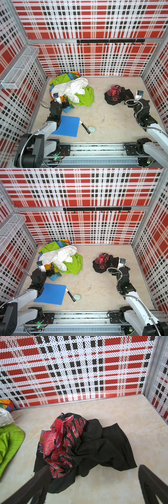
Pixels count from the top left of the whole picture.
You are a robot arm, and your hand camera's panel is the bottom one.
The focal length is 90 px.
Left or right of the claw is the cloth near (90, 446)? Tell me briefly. Left!
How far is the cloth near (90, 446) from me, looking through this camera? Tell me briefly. The cloth near (90, 446) sits about 0.248m away.
